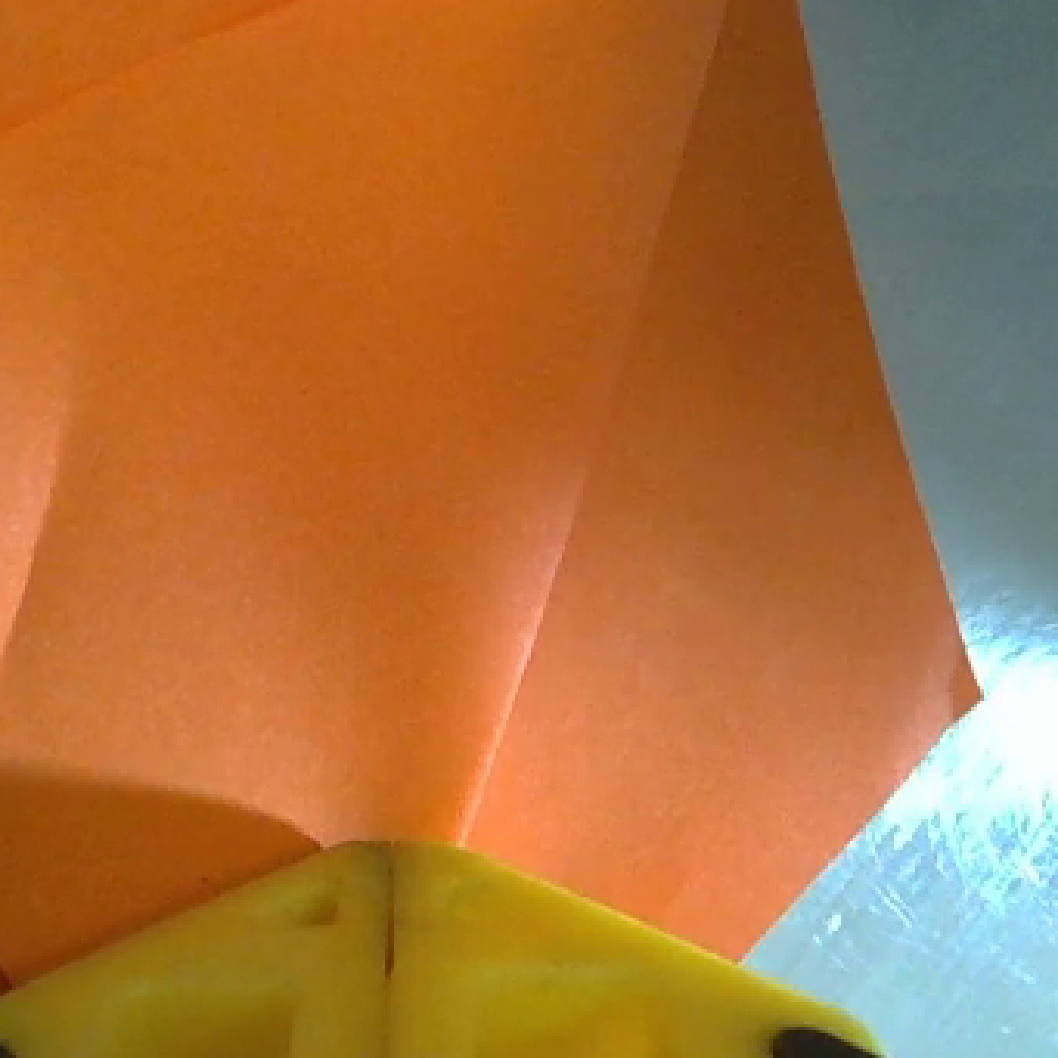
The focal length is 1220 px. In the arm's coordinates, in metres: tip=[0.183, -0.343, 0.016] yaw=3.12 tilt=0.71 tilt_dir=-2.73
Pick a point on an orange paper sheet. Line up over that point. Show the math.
Orange paper sheet: at (345, 432)
Where the gripper would land: (391, 908)
Offset right in the picture: about -0.004 m
Offset up in the picture: about 0.037 m
Picture right, in the arm's axes = (cos(yaw), sin(yaw)) = (cos(3.12), sin(3.12)) = (-1.000, 0.022)
Picture up, in the arm's axes = (-sin(yaw), cos(yaw)) = (-0.022, -1.000)
Move = offset right * picture right + offset up * picture up = -0.004 * (-1.000, 0.022) + 0.037 * (-0.022, -1.000) = (0.003, -0.037) m
Goal = tip + move = (0.183, -0.343) + (0.003, -0.037) = (0.186, -0.380) m
Length of the move = sqrt(0.003^2 + (-0.037)^2) = 0.037 m
Lined up before the move (within 0.02 m)? 0.037 >= 0.02, so no
